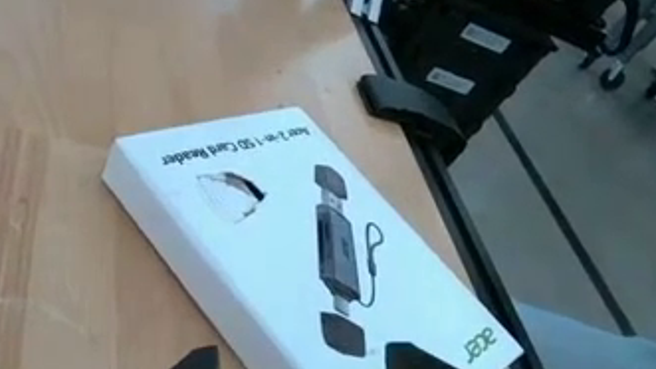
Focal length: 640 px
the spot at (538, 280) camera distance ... 205.3 cm
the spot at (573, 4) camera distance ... 57.6 cm
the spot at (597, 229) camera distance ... 254.2 cm
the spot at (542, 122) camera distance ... 307.5 cm
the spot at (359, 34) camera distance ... 37.2 cm
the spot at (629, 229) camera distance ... 268.9 cm
